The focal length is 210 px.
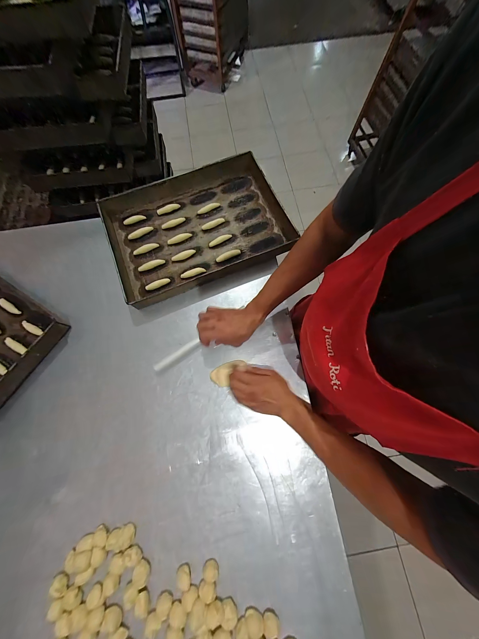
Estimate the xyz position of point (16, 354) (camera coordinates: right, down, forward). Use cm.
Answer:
(-59.2, 9.2, 56.1)

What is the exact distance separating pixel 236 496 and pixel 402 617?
66.35 inches

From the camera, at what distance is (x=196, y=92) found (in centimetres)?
198.0

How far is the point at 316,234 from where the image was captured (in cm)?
38.7

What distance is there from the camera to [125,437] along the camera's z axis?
0.51 metres

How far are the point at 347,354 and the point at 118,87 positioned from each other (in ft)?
3.53

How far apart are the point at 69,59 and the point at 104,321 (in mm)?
735

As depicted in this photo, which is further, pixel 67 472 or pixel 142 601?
pixel 67 472

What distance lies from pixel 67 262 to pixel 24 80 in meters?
0.43

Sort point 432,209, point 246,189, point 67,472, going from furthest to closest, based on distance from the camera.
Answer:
point 246,189, point 67,472, point 432,209

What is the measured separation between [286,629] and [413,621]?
1.55 m

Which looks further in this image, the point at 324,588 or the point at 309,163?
the point at 309,163

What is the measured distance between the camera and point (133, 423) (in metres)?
0.52

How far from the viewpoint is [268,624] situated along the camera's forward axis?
40.9 centimetres

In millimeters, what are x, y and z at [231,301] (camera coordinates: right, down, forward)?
(-24, -49, 594)

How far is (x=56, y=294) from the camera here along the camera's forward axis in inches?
23.67

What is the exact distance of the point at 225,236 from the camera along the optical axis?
654 mm

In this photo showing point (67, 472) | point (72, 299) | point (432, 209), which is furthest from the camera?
point (72, 299)

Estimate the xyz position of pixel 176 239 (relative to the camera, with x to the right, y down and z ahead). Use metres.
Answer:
(-0.193, -0.246, 0.653)

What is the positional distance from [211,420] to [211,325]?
236 mm

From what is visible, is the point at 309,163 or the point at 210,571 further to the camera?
the point at 309,163

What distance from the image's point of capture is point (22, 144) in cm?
66.0

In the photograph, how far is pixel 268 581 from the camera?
0.43 metres
